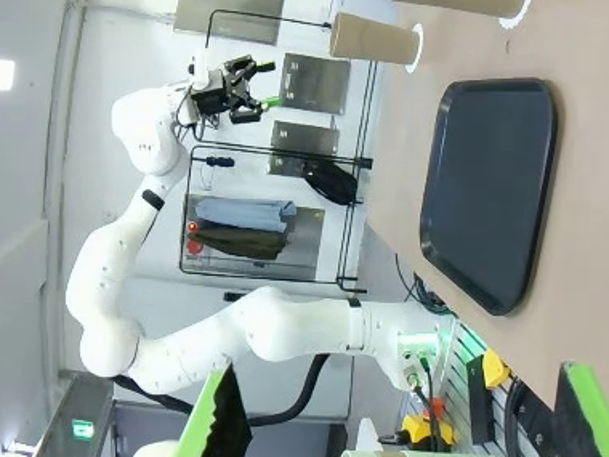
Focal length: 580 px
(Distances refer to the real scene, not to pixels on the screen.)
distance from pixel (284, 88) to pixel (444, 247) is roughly 3.53 m
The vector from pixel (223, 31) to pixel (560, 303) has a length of 4.00 m.
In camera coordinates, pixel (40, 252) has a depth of 3.92 m.
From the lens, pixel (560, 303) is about 0.51 m away.
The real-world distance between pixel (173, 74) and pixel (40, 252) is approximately 1.60 m.
